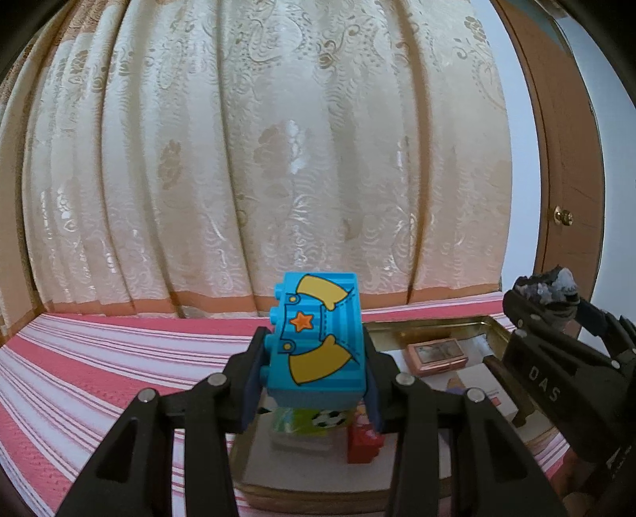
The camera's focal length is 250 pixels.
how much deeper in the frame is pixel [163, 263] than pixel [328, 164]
0.050 m
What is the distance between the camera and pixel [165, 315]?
0.383 m
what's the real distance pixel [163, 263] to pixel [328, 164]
0.323 m
